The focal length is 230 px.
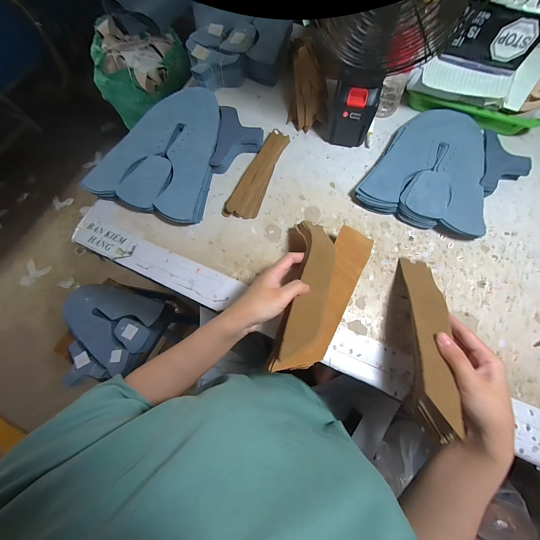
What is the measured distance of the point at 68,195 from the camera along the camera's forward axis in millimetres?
1530

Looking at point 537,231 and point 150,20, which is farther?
point 150,20

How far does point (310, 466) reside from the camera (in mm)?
192

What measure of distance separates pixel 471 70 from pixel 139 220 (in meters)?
0.663

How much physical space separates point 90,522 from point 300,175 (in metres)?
0.479

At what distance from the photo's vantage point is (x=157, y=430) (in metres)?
0.188

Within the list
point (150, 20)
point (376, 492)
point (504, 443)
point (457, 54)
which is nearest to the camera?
point (376, 492)

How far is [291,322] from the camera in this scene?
0.280 meters

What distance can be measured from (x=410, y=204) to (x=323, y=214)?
0.468 feet

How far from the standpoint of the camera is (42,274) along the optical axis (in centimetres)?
132.8

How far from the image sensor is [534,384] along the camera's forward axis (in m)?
0.323

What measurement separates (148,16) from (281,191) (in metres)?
1.017

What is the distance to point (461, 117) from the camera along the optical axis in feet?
1.465

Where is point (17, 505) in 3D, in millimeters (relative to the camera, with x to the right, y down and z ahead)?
(-135, 126, 125)

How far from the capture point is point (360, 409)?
1.573 feet

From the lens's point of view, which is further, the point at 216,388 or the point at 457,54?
the point at 457,54

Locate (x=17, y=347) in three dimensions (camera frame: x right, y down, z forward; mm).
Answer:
(-1424, 435, 1315)

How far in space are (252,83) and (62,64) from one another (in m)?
1.880

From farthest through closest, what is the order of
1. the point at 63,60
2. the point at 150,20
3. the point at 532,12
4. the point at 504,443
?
the point at 63,60, the point at 150,20, the point at 532,12, the point at 504,443

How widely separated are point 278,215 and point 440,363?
0.317 metres

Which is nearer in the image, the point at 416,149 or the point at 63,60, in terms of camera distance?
the point at 416,149

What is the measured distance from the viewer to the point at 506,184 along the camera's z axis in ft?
1.413

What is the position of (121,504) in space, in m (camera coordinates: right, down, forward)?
(-0.087, 0.138, 0.137)
